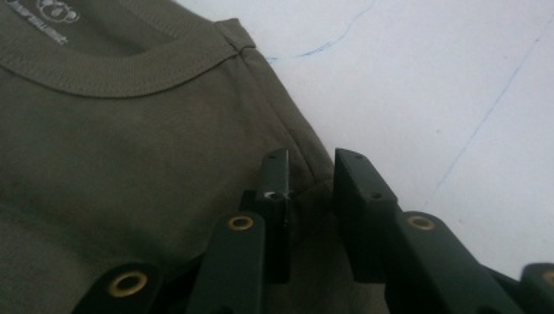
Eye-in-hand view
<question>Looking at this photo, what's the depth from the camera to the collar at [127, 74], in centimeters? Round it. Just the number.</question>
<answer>12</answer>
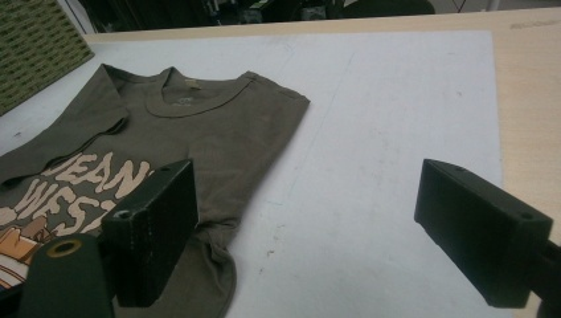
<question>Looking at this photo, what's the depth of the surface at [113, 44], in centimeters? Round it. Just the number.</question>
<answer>53</answer>
